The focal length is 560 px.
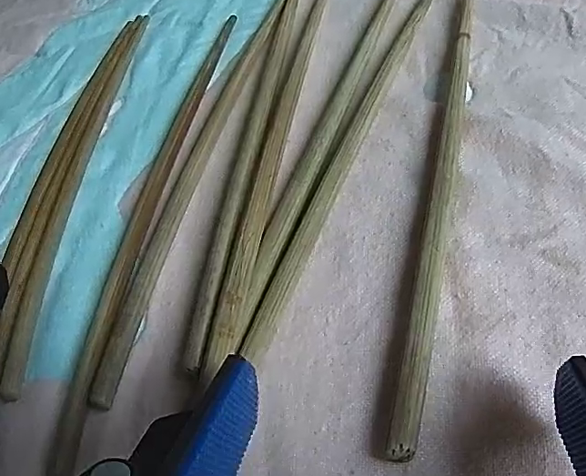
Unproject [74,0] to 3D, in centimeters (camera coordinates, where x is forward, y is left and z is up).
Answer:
(39.3, 18.1, 18.2)

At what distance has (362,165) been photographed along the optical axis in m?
0.192

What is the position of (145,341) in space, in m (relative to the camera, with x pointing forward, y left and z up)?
(0.170, 0.047, -0.032)

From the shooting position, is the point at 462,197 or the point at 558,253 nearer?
the point at 558,253

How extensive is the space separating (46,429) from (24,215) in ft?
0.339

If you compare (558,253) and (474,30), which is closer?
(558,253)

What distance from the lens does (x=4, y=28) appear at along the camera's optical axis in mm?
407

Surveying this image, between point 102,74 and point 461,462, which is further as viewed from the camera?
point 102,74

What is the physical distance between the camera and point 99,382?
158mm

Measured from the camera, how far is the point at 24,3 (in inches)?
17.28

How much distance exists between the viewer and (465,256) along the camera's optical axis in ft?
0.515

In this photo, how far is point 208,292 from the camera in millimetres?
162

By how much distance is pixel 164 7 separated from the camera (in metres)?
0.327

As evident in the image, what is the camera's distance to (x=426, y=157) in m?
0.186

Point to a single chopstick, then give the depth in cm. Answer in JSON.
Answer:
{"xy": [435, 224], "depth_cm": 16.2}

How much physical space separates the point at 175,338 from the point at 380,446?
71 mm

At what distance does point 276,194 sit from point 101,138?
10.7 cm

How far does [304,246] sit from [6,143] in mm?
203
